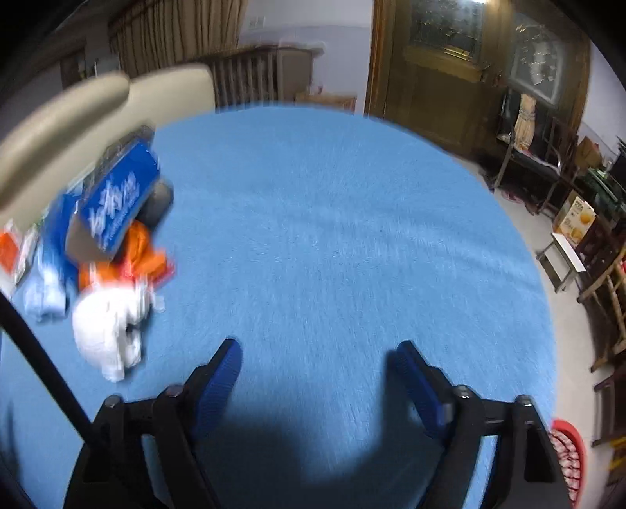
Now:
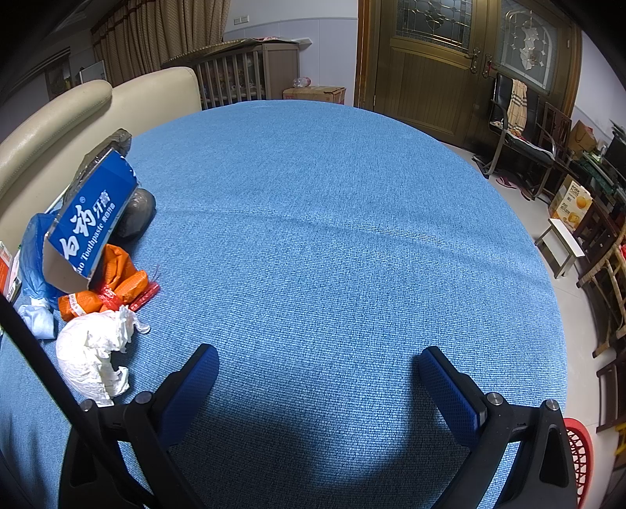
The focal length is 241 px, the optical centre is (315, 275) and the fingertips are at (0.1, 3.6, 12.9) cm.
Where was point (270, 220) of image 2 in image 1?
[282, 216]
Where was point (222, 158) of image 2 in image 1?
[238, 156]
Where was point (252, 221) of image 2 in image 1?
[265, 216]
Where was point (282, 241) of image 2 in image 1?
[292, 236]
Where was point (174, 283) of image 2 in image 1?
[189, 269]
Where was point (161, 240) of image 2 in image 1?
[178, 230]
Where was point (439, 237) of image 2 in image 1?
[436, 239]
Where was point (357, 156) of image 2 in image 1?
[363, 159]
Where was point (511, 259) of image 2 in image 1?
[504, 261]
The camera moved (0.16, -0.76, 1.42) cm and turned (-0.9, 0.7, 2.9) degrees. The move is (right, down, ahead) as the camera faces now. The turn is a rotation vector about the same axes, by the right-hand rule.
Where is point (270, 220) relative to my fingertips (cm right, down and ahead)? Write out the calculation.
Same point in image 1: (282, 216)
Lens distortion: small
With the camera's turn undone = (282, 216) rotated by (0.9, -0.7, -2.9) degrees = (276, 214)
Shift in x = 276 - 270 = 6 px, too small to triangulate
Depth ~ 17.2 cm
Right of the camera ~ -3.3 cm
Down from the camera ~ -4.1 cm
Offset = (right, down, depth) - fingertips = (-3.3, -4.1, 17.2) - (0.1, 3.6, 12.9) = (-3.4, -7.7, 4.3) cm
Between the fingers? no
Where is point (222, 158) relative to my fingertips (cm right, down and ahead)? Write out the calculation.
Same point in image 1: (238, 156)
Lens distortion: too large to triangulate
Depth ~ 24.3 cm
Right of the camera ~ -10.9 cm
Down from the camera ~ -13.7 cm
Offset = (right, down, depth) - fingertips = (-10.9, -13.7, 24.3) - (0.1, 3.6, 12.9) = (-11.0, -17.3, 11.4) cm
Between the fingers? no
